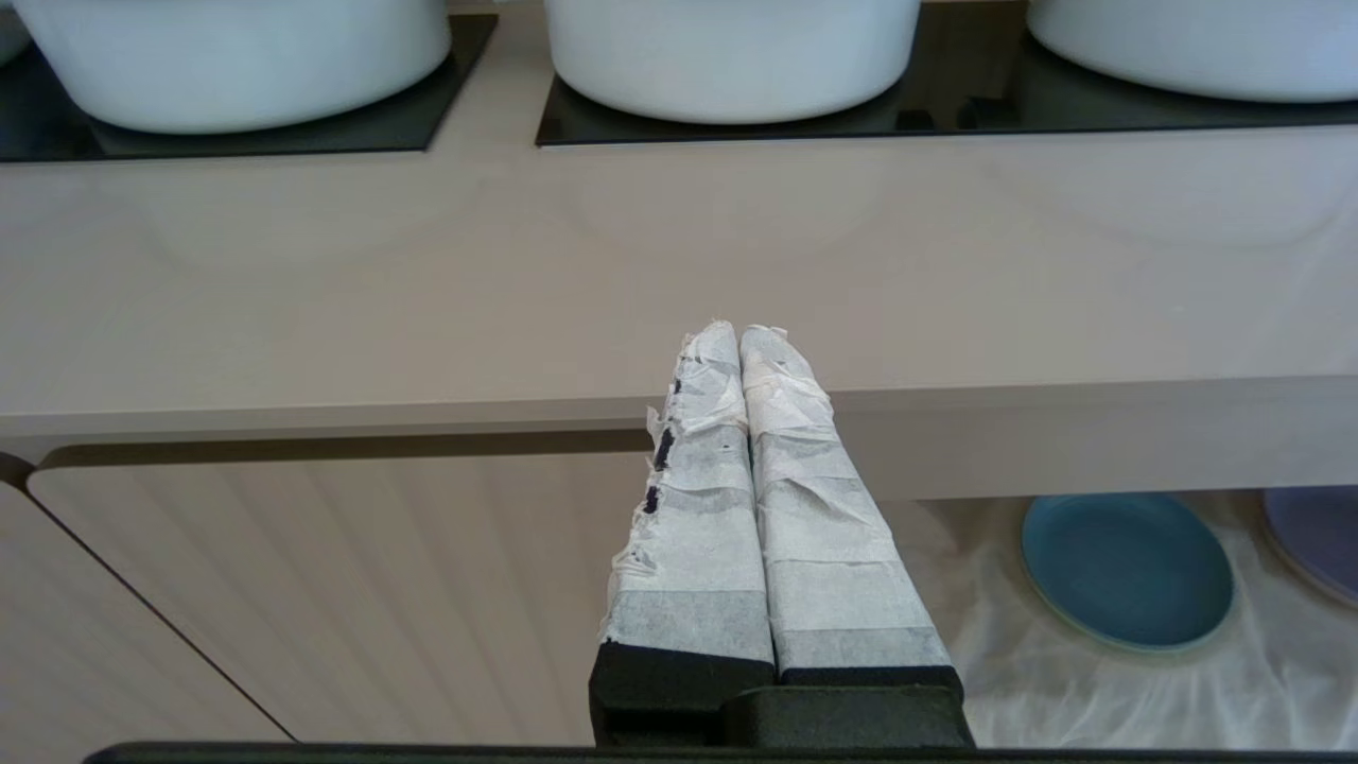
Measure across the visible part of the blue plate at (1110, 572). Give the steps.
Real size ≈ 19.0 cm
Endpoints: (1031, 575), (1230, 570)
Size in the image = √((1230 − 1031)² + (575 − 570)²) = 199 px
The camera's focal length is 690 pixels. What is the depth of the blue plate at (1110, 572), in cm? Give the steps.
Depth = focal length × real size ÷ size in the image = 690 × 19.0 ÷ 199 = 65.9 cm
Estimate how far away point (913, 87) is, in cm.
59.5
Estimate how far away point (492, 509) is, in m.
0.38
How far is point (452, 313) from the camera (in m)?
0.38
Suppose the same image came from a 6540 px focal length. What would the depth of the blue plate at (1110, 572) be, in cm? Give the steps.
Depth = focal length × real size ÷ size in the image = 6540 × 19.0 ÷ 199 = 624.4 cm
